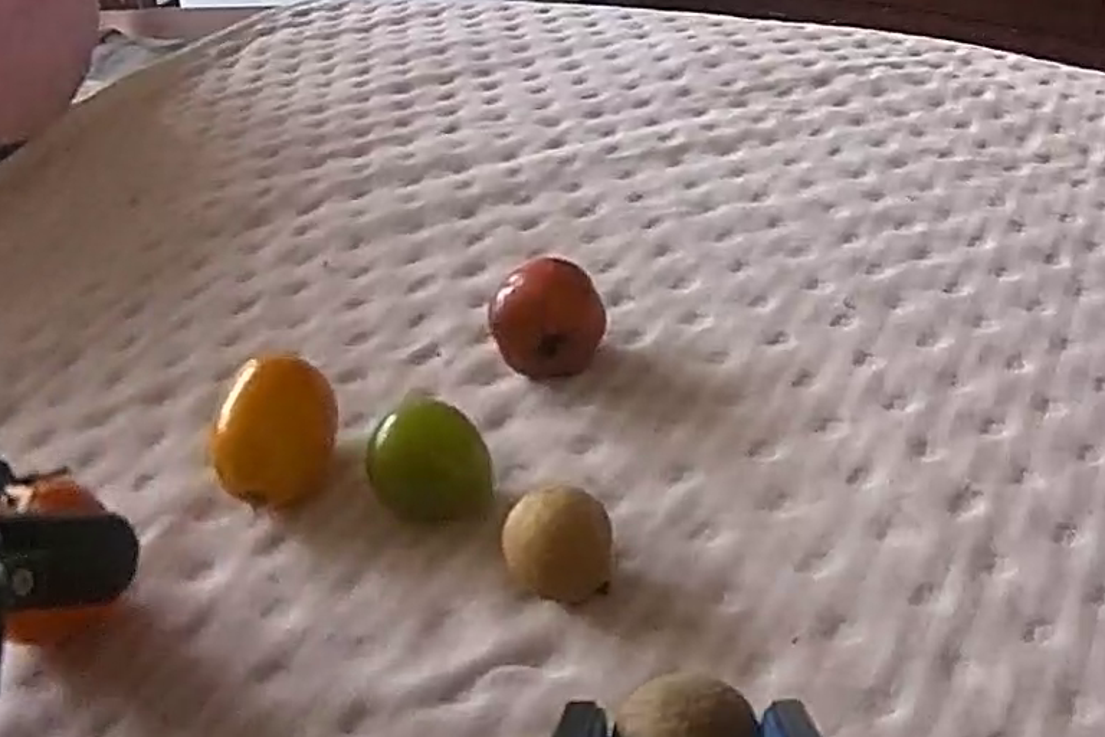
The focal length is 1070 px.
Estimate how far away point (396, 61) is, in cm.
48.9
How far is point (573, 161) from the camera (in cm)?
39.0
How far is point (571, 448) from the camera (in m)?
0.266
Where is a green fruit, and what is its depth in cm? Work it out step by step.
Pixel: (425, 459)
Edges: (366, 460), (489, 460)
Apparent size = 489 − 366 = 123 px
Real size ≈ 2.9 cm
Depth = focal length × real size ÷ apparent size = 1070 × 2.9 ÷ 123 = 25.2 cm
